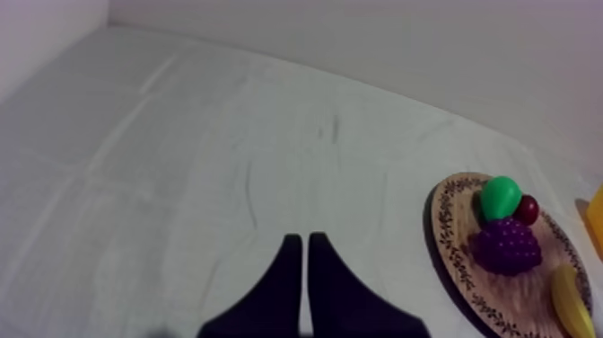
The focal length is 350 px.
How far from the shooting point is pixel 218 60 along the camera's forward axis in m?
0.590

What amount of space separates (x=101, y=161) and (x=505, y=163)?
694 millimetres

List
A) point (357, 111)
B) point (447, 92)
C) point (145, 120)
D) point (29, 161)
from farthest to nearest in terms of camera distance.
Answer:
point (447, 92)
point (357, 111)
point (145, 120)
point (29, 161)

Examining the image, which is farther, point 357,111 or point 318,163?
point 357,111

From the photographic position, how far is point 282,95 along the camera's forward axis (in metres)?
0.554

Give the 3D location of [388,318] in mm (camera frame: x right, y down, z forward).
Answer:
(18, 31, 67)

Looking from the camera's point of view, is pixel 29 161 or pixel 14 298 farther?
pixel 29 161

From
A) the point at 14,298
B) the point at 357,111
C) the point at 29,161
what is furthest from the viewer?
the point at 357,111

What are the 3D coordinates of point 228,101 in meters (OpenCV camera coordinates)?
(-0.109, -0.106, 0.505)

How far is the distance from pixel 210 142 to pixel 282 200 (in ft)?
0.402

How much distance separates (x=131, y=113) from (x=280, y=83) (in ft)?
0.856

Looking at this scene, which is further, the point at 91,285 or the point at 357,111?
the point at 357,111

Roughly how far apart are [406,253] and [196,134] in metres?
0.297

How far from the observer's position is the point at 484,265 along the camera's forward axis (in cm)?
37.1

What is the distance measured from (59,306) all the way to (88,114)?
275 mm

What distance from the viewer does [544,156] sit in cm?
70.4

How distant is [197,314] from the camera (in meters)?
0.269

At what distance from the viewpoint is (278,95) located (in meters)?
0.551

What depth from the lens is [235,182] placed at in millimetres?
392

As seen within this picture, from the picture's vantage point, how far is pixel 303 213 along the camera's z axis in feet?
1.256

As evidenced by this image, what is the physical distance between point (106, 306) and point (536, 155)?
2.842 ft

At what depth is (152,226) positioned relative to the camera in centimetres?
31.8

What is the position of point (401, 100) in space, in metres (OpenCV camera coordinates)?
(0.200, -0.143, 0.665)
